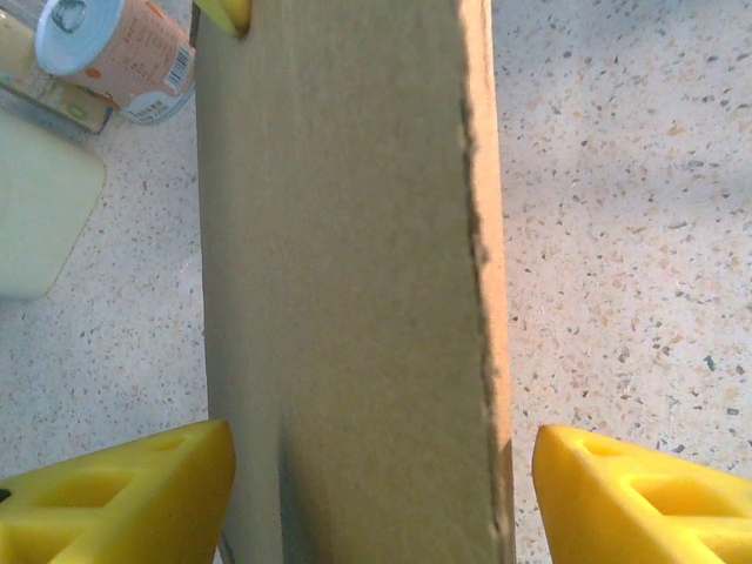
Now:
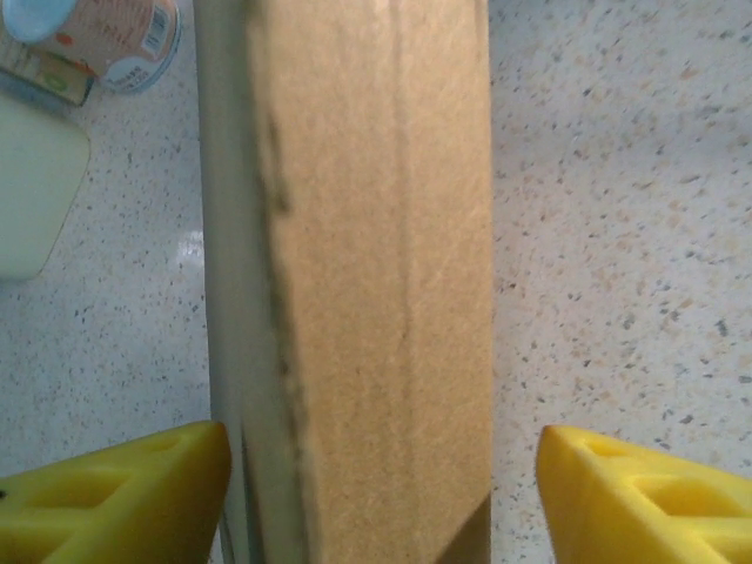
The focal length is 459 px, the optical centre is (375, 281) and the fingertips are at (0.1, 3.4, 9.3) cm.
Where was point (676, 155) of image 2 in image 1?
[665, 203]
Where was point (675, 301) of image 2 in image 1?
[666, 337]
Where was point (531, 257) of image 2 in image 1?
[533, 293]
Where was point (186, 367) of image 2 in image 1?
[192, 390]
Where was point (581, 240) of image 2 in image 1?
[579, 278]
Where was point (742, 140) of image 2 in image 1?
[724, 192]
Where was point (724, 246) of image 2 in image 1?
[710, 287]
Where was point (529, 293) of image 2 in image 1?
[530, 326]
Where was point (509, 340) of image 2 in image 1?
[512, 370]
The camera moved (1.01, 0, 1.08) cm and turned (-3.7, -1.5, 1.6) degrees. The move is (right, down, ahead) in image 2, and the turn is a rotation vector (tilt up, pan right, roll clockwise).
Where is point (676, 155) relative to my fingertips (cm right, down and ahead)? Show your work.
Match in image 1: (665, 203)
Lens distortion: small
Corrected for the turn = (665, 203) rotated by (3.7, 1.5, -1.6) degrees = (684, 162)
Parallax in x = 684 - 676 = 8 px, too small to triangulate
Estimated depth ~ 16.9 cm
Right of the camera = (x - centre x) * depth / focal length = (676 - 375) * 16.9 / 459 = 11.1 cm
Down from the camera = (y - centre y) * depth / focal length = (155 - 281) * 16.9 / 459 = -4.6 cm
From the fingertips = (right, down, depth) - fingertips = (11.1, -4.6, 16.9) - (0.1, 3.4, 9.3) = (11.0, -8.0, 7.6) cm
If I closed now, would that point be between the fingertips? no
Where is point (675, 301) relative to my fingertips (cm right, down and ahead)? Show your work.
Match in image 1: (666, 337)
Lens distortion: small
Corrected for the turn = (666, 337) rotated by (3.7, 1.5, -1.6) degrees = (683, 299)
Parallax in x = 683 - 675 = 8 px, too small to triangulate
Estimated depth ~ 16.3 cm
Right of the camera = (x - centre x) * depth / focal length = (675 - 375) * 16.3 / 459 = 10.7 cm
Down from the camera = (y - centre y) * depth / focal length = (301 - 281) * 16.3 / 459 = 0.7 cm
From the fingertips = (right, down, depth) - fingertips = (10.7, 0.7, 16.3) - (0.1, 3.4, 9.3) = (10.6, -2.7, 7.0) cm
If I closed now, would that point be between the fingertips? no
